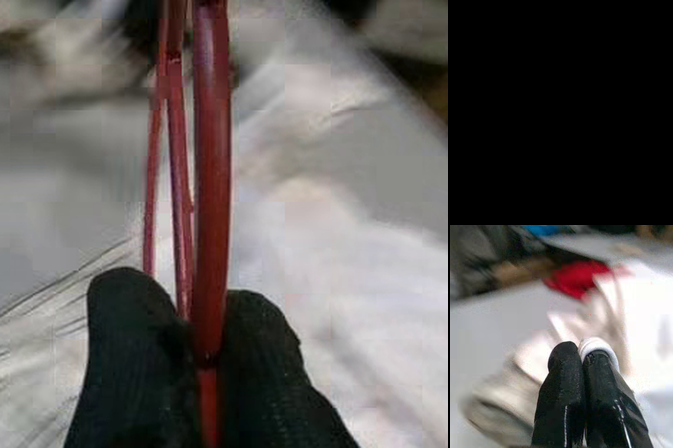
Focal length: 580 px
closer: the spot at 278,134 or the spot at 37,113: the spot at 37,113
more remote of the spot at 251,382 and the spot at 245,104: the spot at 245,104
the spot at 339,258 distance from viewpoint: 34.2 cm
measured depth of the spot at 352,397: 27.8 cm
point-to-point distance the spot at 339,258–the spot at 352,397: 8.9 cm
